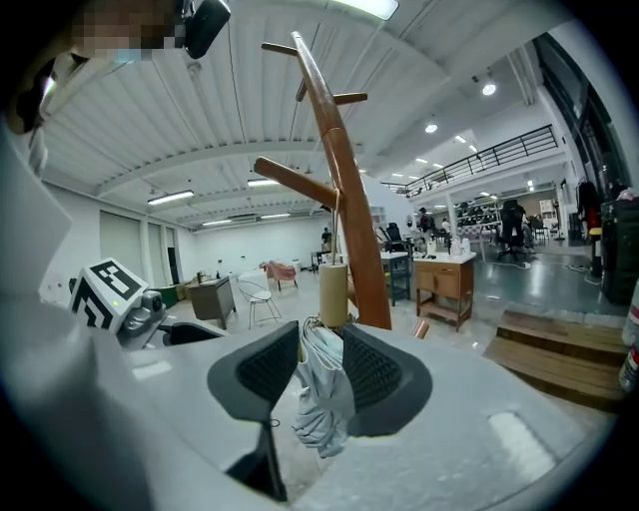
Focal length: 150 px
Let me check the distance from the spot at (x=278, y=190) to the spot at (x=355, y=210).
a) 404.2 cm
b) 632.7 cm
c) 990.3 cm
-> a) 404.2 cm
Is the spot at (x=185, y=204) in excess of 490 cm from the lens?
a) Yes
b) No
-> b) No
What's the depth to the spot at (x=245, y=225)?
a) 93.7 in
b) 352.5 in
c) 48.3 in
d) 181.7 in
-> d) 181.7 in
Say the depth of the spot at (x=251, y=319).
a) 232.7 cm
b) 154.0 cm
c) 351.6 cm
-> a) 232.7 cm
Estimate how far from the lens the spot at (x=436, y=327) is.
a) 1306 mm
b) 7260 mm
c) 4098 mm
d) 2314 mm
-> a) 1306 mm
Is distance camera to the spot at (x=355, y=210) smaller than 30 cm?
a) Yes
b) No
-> a) Yes
